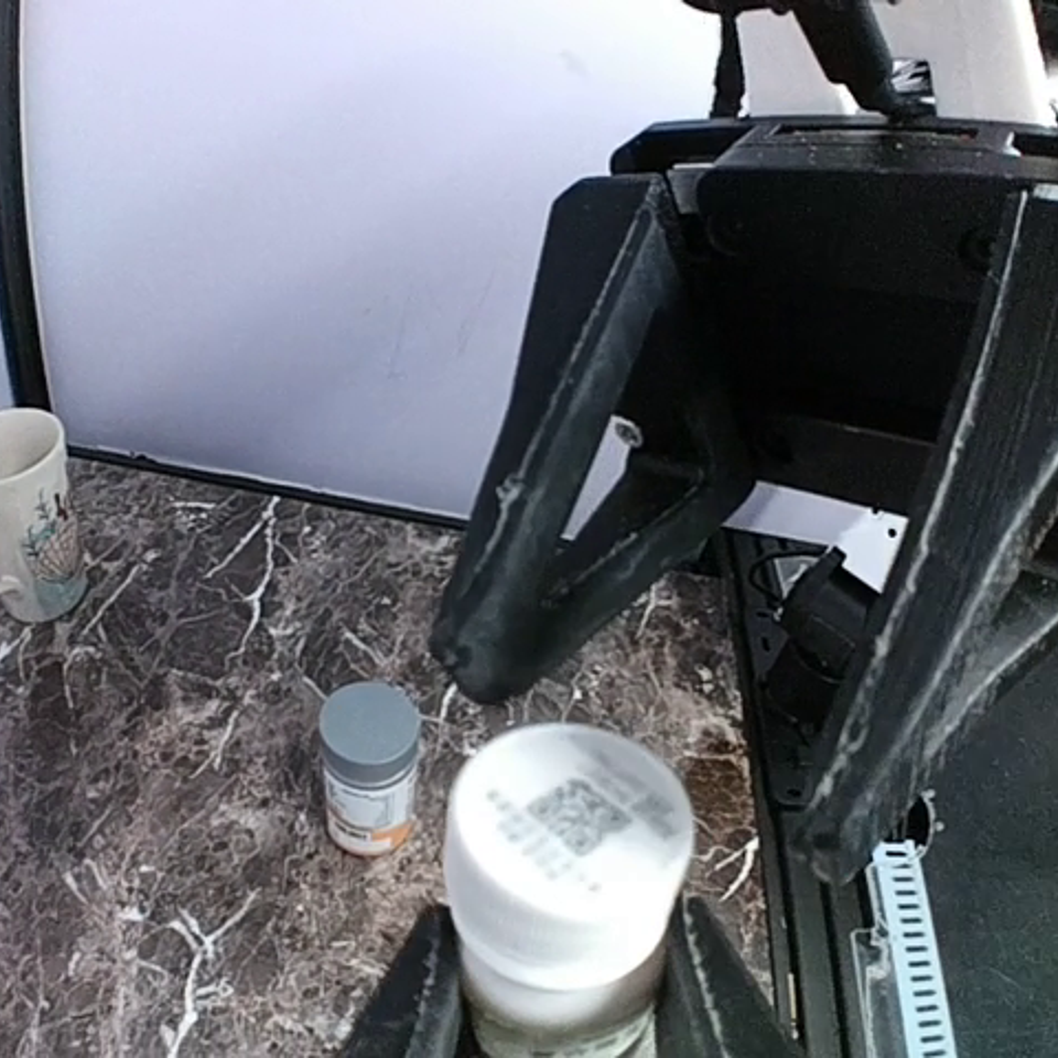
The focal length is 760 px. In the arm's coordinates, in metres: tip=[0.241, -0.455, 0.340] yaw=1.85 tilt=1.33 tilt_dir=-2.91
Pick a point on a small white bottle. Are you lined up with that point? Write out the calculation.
Small white bottle: pixel (567, 847)
Where the gripper would land if it went straight down: (565, 933)
Offset right in the image ≈ -0.006 m
Offset up in the image ≈ -0.003 m
Image right, in the arm's axes = (cos(yaw), sin(yaw)) = (cos(1.85), sin(1.85)) = (-0.276, 0.961)
Image up, in the arm's axes = (-sin(yaw), cos(yaw)) = (-0.961, -0.276)
Move = offset right × image right + offset up × image up = -0.006 × (-0.276, 0.961) + (-0.003) × (-0.961, -0.276) = (0.005, -0.005) m
Target = tip + move = (0.241, -0.455) + (0.005, -0.005) = (0.246, -0.460) m
Distance to move = √(0.005² + (-0.005)²) = 0.007 m
Lined up (within 0.02 m)? 0.007 < 0.02, so yes
